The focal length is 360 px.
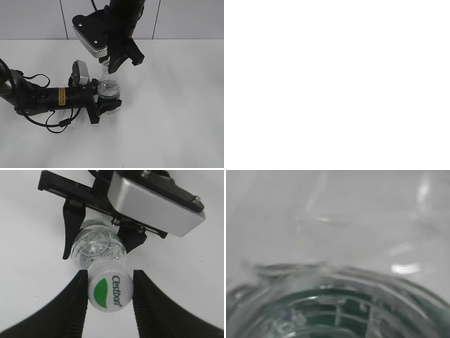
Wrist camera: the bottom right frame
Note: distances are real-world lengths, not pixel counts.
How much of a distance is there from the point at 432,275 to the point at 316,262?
0.284 feet

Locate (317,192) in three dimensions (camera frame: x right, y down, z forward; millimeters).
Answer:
(-22, -68, 391)

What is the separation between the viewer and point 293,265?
0.870 feet

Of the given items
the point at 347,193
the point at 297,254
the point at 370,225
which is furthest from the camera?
the point at 347,193

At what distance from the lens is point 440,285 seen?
10.26 inches

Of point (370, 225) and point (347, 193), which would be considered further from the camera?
point (347, 193)

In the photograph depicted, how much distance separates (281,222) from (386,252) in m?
0.100

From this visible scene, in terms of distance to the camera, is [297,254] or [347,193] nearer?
[297,254]

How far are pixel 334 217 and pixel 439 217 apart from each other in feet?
0.341

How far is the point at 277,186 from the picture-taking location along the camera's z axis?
15.44 inches

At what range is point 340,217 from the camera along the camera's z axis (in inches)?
13.48

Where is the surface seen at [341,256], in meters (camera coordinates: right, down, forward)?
(0.003, 0.002, 0.283)

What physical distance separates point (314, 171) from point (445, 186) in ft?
0.519

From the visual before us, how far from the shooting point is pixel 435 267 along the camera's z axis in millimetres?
279

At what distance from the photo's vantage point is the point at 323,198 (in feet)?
1.239

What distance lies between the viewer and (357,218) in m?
0.343

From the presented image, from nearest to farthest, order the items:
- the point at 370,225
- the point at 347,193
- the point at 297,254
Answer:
the point at 297,254 < the point at 370,225 < the point at 347,193

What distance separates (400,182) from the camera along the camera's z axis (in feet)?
1.428

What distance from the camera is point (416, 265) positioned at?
0.920ft

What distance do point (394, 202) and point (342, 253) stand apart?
12.5 cm

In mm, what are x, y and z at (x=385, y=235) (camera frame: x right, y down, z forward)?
(41, -17, 320)

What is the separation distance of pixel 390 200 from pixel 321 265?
0.504 feet
